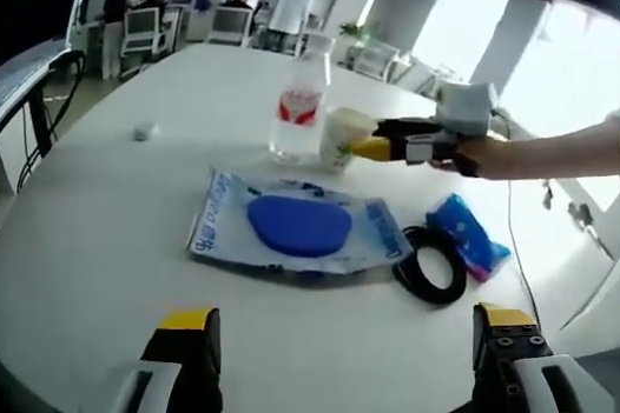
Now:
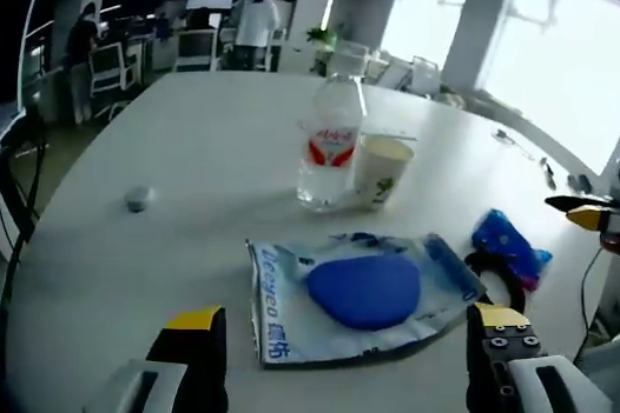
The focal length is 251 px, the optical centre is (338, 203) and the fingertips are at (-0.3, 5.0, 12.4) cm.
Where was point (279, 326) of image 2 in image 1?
[212, 229]
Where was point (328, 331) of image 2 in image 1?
[248, 243]
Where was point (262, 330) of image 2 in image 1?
[197, 227]
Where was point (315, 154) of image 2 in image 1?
[283, 112]
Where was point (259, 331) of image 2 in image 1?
[195, 227]
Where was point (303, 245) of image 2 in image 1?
[257, 181]
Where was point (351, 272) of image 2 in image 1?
[288, 208]
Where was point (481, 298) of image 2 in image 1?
[408, 260]
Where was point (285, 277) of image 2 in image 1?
[232, 198]
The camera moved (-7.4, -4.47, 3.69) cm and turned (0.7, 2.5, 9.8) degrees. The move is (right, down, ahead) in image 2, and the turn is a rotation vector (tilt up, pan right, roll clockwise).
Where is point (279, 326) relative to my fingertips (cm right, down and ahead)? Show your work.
Match in image 1: (212, 229)
Lens distortion: too large to triangulate
Depth ≈ 16.7 cm
Right of the camera ≈ -4.4 cm
Down from the camera ≈ 9.2 cm
Offset = (right, down, depth) - fingertips = (-4.4, 9.2, 16.7) - (-0.3, 5.0, 12.4) = (-4.1, 4.2, 4.3) cm
Between the fingers? no
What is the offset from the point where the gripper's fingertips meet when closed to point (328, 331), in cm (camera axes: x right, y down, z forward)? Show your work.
Match in image 1: (248, 243)
Lens distortion: significant, but it mostly cancels in the depth
With the camera's turn undone = (248, 243) rotated by (-0.7, -2.5, -9.8) degrees = (244, 263)
Shift in x = 244 - 328 = -84 px
Pixels from centre = 244 - 338 = -94 px
Depth = (focal length · move right - pixels from centre · move ahead) / shift = (251 · (-7.4) - (-94) · 3.69) / (-84) = (-1857.4 - (-346.86)) / (-84) = -1510.54 / (-84) = 18.0 cm
Right of the camera ≈ -0.8 cm
Down from the camera ≈ 10.1 cm
Offset = (right, down, depth) - fingertips = (-0.8, 10.1, 18.0) - (-0.3, 5.0, 12.4) = (-0.5, 5.1, 5.6) cm
Between the fingers? no
